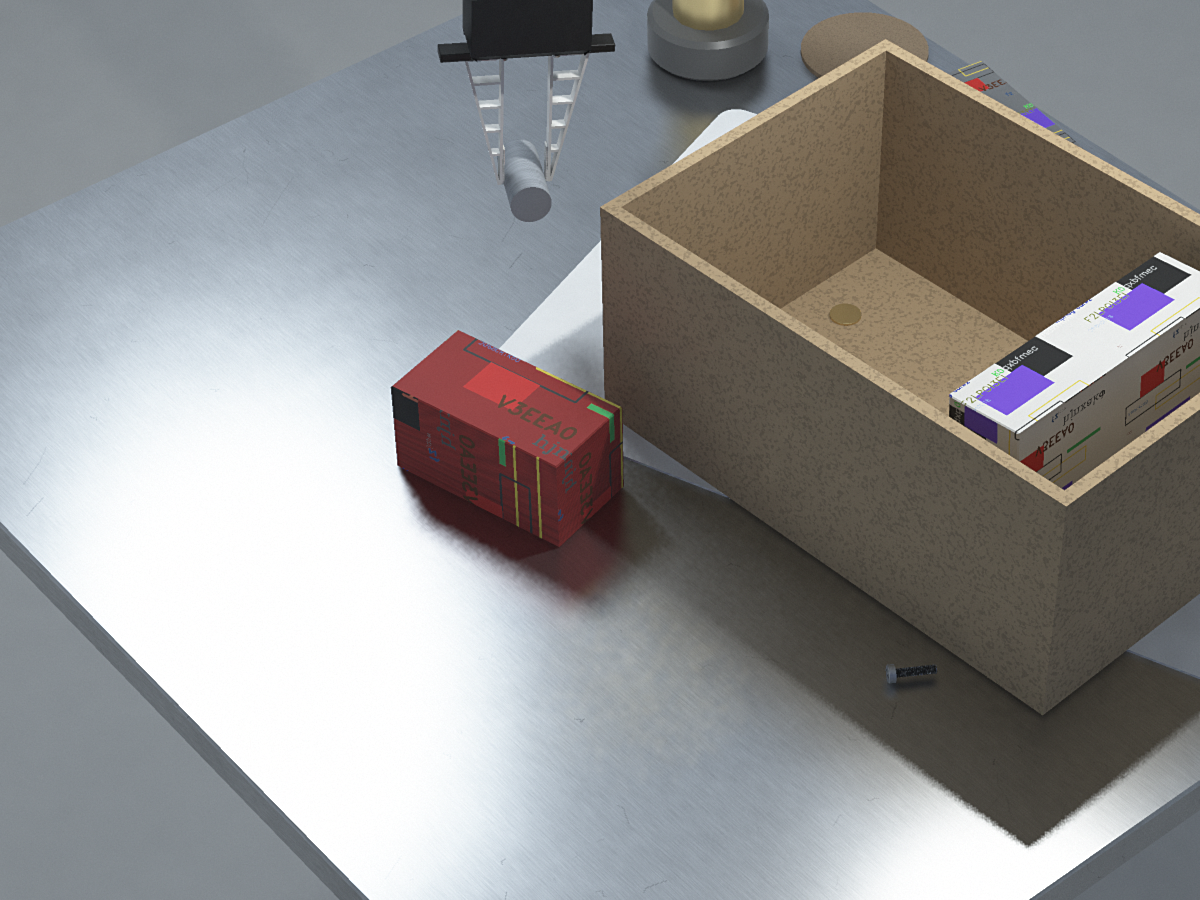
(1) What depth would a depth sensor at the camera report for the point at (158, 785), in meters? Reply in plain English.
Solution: The point at (158, 785) has a depth from the camera of 2.71 meters.
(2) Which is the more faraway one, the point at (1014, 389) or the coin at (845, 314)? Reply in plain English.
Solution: Of the point at (1014, 389) and the coin at (845, 314), the one with the larger depth is the coin at (845, 314).
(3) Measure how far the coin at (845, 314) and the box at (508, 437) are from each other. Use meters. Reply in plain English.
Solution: Measured in 3D, the distance from the coin at (845, 314) to the box at (508, 437) is 0.30 meters.
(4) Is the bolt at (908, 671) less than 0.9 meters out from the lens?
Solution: No.
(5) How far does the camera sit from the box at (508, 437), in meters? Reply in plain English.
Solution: The camera is separated from the box at (508, 437) by 1.93 meters.
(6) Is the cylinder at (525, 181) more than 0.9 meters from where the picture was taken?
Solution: Yes.
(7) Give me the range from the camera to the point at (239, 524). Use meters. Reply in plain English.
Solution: The z-distance from the camera to the point at (239, 524) is 1.98 meters.
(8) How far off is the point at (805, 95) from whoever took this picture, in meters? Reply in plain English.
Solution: Relative to the camera, the point at (805, 95) sits at a depth of 2.02 meters.
